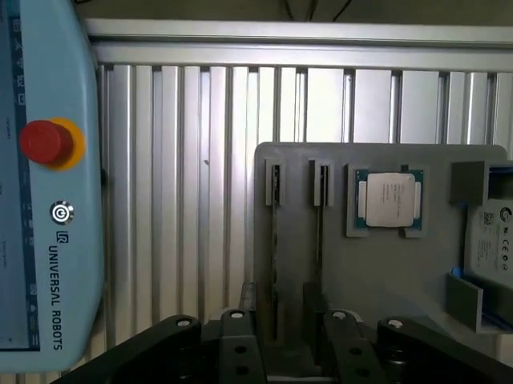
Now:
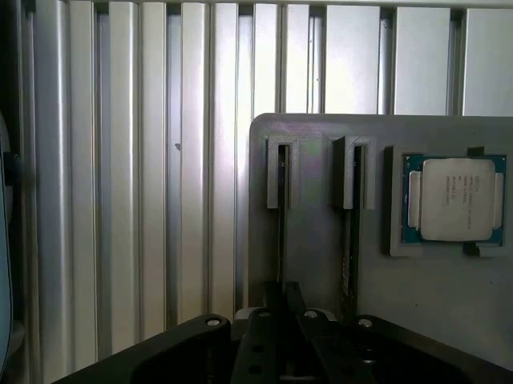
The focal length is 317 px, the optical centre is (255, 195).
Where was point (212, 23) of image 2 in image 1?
[230, 80]
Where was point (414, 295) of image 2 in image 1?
[364, 263]
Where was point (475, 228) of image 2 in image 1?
[402, 218]
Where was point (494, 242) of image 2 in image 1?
[416, 228]
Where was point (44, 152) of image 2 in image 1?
[117, 166]
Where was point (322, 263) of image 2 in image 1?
[303, 241]
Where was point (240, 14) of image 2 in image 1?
[249, 74]
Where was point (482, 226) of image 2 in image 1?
[407, 217]
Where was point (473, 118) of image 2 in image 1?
[401, 145]
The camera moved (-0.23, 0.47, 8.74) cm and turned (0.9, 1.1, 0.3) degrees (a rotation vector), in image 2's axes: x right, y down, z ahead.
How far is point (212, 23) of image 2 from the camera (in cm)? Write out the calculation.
In image 1: (230, 80)
Lens distortion: small
Without the rotation = (230, 80) rotated by (-0.9, -1.1, -0.3) degrees = (223, 86)
Disparity in y = 86 - 23 = 63 px
Pixels from centre = 86 - 195 = -109 px
Depth = (focal length · move down - pixels from centre · move ahead) / disparity = (317 · 0.47 - (-109) · 8.74) / 63 = (148.99 - (-952.66)) / 63 = 1101.65 / 63 = 17.5 cm
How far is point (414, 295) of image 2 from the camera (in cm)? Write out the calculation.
In image 1: (364, 263)
Lens distortion: small
Without the rotation = (364, 263) rotated by (-0.9, -1.1, -0.3) degrees = (358, 267)
Disparity in x = 358 - 414 = -56 px
Pixels from centre = 358 - 255 = 103 px
Depth = (focal length · move right - pixels from centre · move ahead) / disparity = (317 · (-0.23) - 103 · 8.74) / (-56) = (-72.91 - 900.22) / (-56) = -973.13 / (-56) = 17.4 cm
